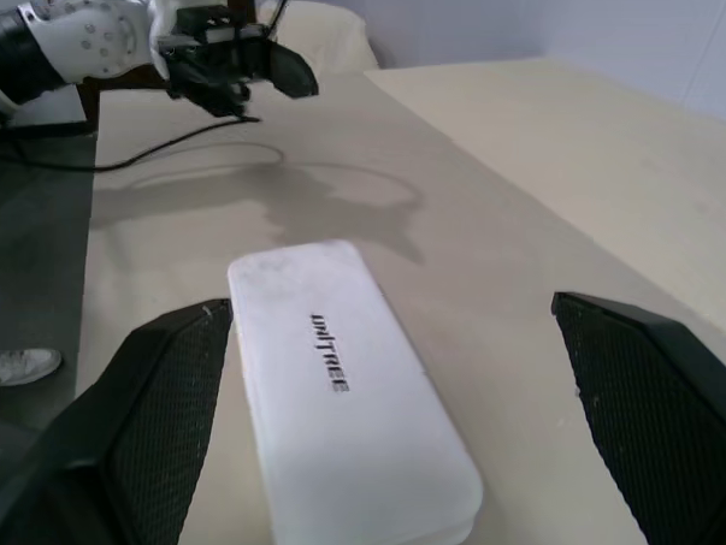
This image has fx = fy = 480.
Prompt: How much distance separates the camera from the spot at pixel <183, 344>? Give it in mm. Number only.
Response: 76

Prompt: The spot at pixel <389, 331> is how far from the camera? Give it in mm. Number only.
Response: 268

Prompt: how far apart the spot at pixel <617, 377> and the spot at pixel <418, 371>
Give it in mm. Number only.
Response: 171

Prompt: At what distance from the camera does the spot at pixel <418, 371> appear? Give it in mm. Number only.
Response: 246

